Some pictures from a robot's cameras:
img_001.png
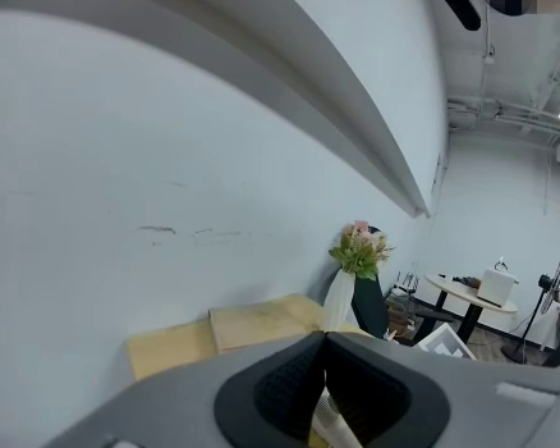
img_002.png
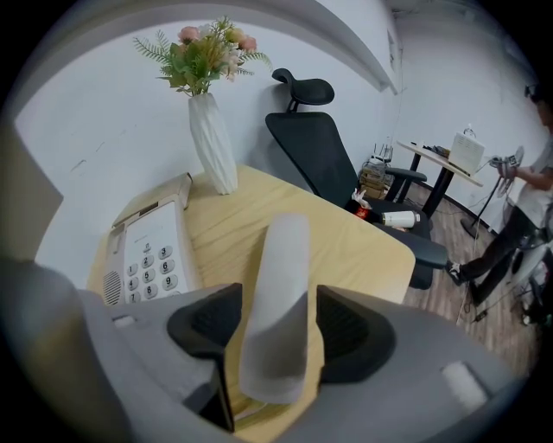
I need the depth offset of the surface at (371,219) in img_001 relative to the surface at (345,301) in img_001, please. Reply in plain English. The additional distance from the camera to the surface at (371,219) in img_001, beyond the surface at (345,301) in img_001, is 0.674 meters.
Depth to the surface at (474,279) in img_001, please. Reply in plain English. The surface at (474,279) in img_001 appears at a camera distance of 1.385 meters.
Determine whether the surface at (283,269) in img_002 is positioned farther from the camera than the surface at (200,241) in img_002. no
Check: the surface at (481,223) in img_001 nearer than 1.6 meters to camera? no
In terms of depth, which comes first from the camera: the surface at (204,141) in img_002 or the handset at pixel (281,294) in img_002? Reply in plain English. Checking the surface at (204,141) in img_002 against the handset at pixel (281,294) in img_002, the one with less depth is the handset at pixel (281,294) in img_002.
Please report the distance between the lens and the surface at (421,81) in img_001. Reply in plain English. Along the camera's viewing axis, the surface at (421,81) in img_001 is 0.861 meters out.
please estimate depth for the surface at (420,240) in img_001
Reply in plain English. The range from the camera to the surface at (420,240) in img_001 is 2.685 meters.
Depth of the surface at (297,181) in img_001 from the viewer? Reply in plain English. The surface at (297,181) in img_001 is at a depth of 0.638 meters.
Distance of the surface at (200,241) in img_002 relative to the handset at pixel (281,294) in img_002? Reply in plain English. Straight-line distance, the handset at pixel (281,294) in img_002 to the surface at (200,241) in img_002: 0.171 meters.
